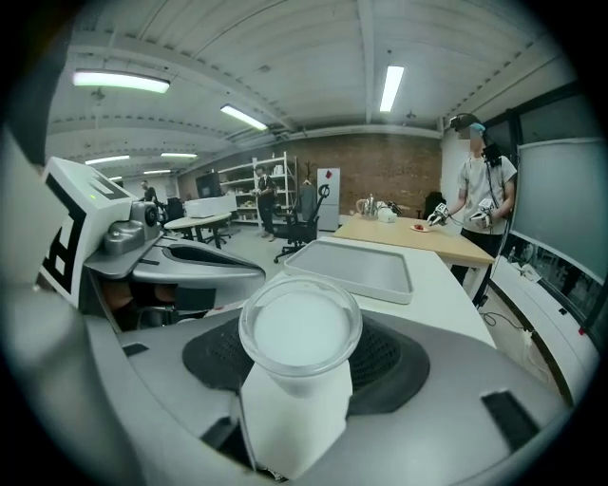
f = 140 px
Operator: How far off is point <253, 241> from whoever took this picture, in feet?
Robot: 10 ft
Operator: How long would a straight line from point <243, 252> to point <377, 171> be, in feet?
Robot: 12 ft
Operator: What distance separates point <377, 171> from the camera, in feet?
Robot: 10 ft
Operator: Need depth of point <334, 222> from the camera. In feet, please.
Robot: 11 ft
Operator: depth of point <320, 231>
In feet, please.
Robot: 12 ft
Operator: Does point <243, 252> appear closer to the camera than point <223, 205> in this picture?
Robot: no
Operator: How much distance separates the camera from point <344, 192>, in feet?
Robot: 12 ft
